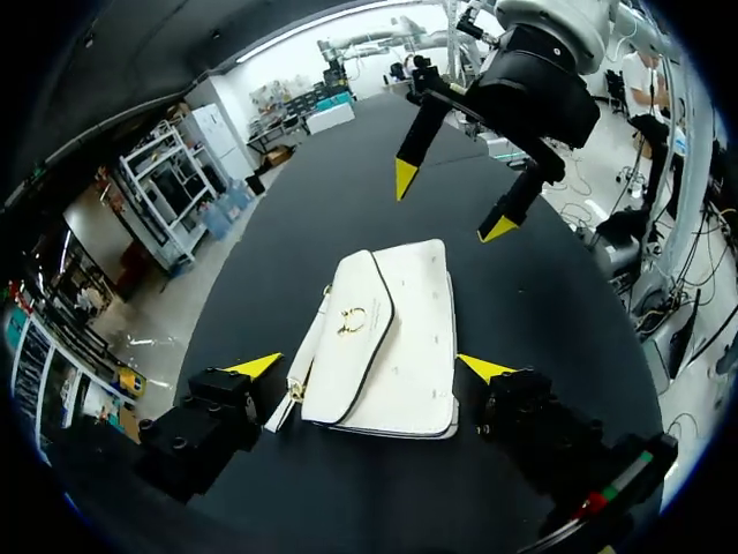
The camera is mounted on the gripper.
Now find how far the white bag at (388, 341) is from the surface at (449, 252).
approx. 17.8 cm
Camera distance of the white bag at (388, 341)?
approx. 20.8 cm
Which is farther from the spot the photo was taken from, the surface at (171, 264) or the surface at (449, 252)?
the surface at (171, 264)
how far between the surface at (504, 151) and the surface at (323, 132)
approx. 145.8 cm
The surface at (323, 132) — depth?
approx. 133.6 cm
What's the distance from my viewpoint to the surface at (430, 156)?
approx. 56.5 cm
